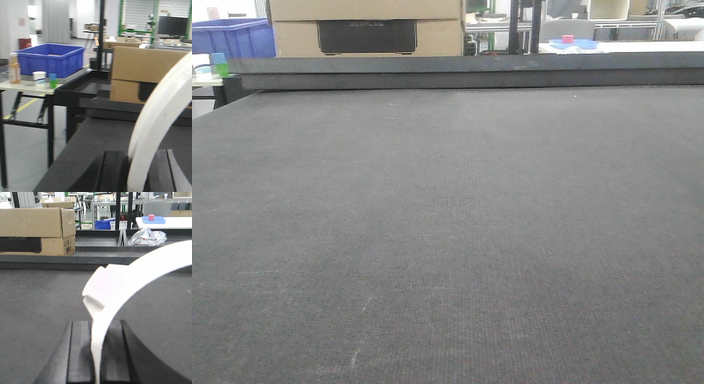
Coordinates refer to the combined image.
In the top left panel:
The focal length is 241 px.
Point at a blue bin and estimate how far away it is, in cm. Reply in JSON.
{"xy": [51, 59], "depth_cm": 150.3}
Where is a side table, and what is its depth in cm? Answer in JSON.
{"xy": [24, 85], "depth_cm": 144.4}
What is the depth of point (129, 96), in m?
0.973
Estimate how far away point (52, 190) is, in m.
0.578
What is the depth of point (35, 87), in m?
1.426
